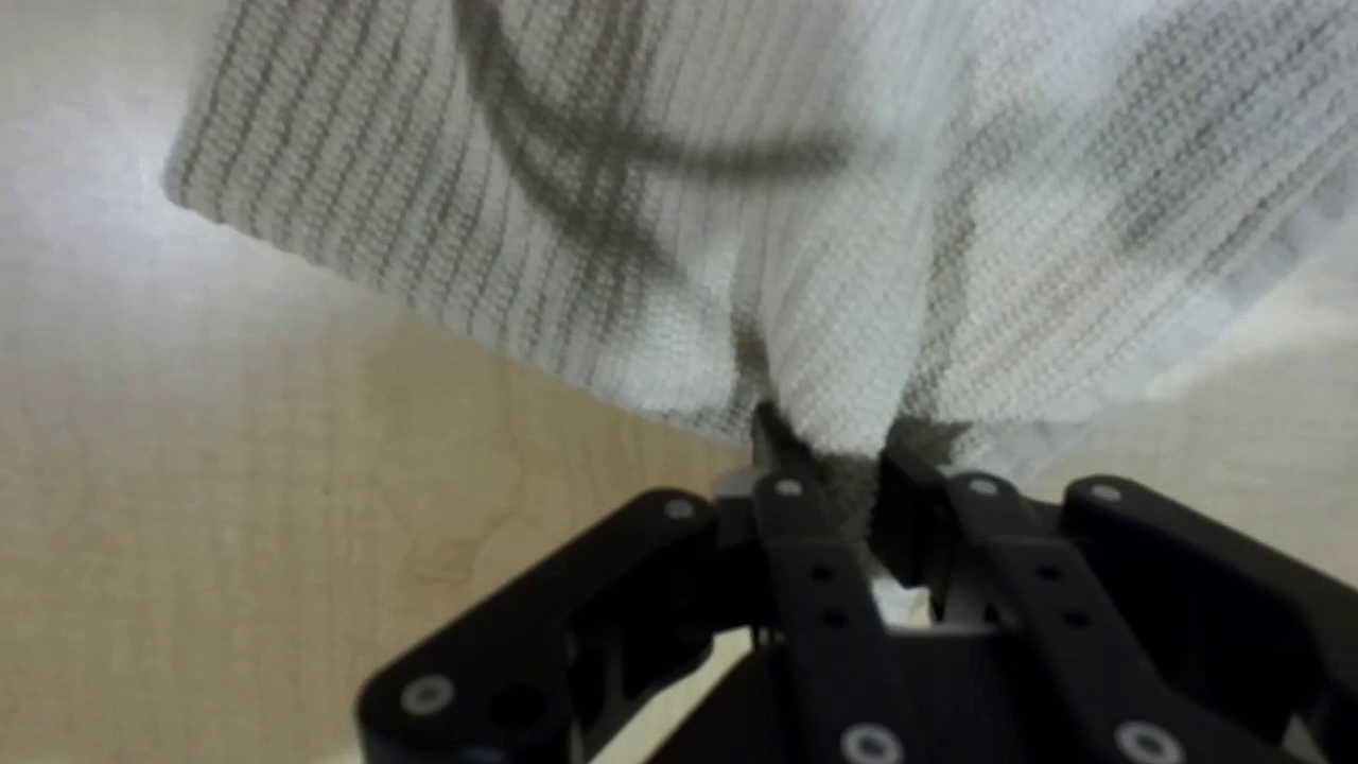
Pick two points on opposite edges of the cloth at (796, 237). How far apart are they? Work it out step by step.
Real size ≈ 20.3 cm
Edge pixels: (261, 237), (1291, 237)
Size in pixels = 1291 - 261 = 1030 px
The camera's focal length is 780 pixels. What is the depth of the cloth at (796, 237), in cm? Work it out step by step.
Depth = focal length × real size / size in pixels = 780 × 20.3 / 1030 = 15.4 cm
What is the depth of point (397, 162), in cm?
15.4
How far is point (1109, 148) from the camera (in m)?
0.15
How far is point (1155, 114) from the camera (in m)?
0.15
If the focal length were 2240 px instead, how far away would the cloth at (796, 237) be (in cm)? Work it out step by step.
Depth = focal length × real size / size in pixels = 2240 × 20.3 / 1030 = 44.1 cm
